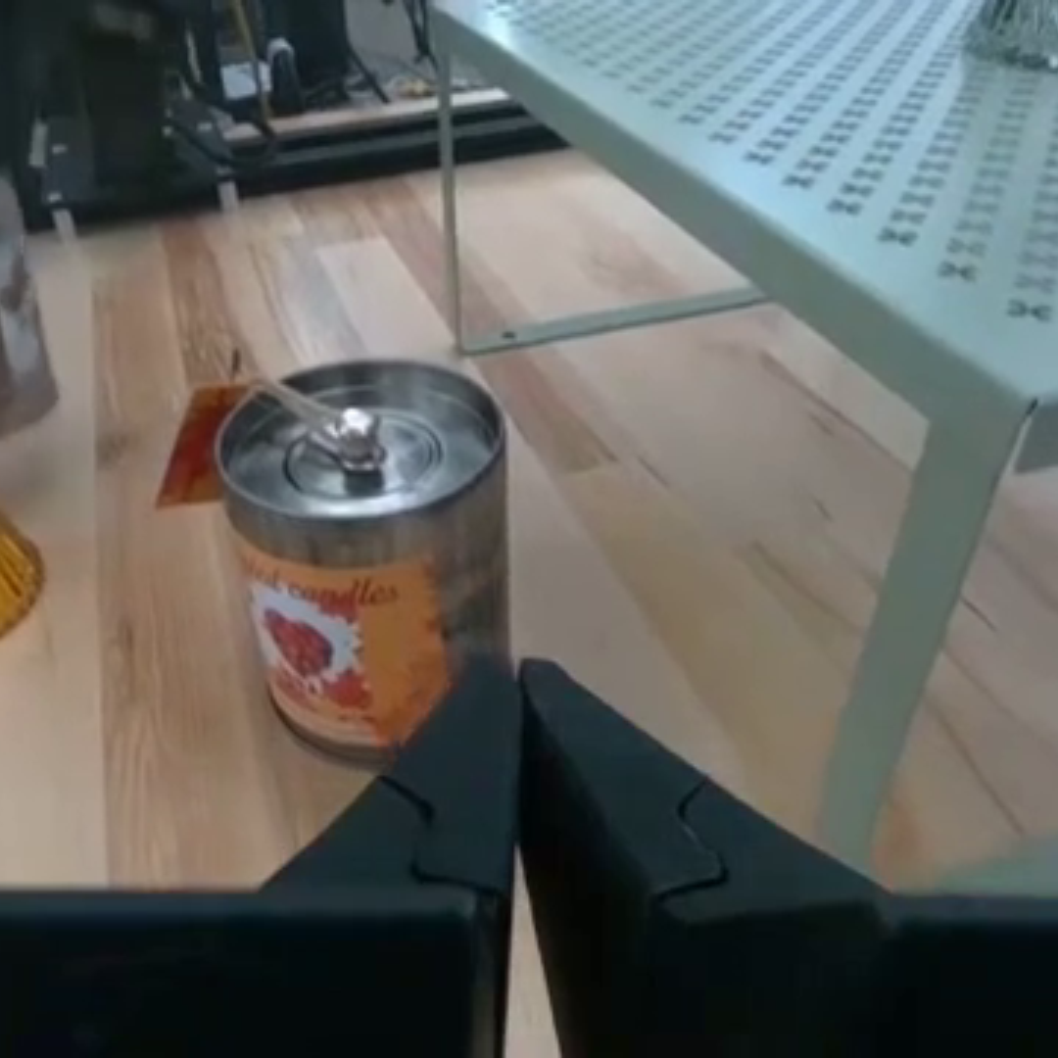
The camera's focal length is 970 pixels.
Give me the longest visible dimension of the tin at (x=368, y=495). ~11.0 centimetres.
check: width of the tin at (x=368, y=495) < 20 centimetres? Yes.
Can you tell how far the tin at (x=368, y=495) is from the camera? ~22.9 centimetres.
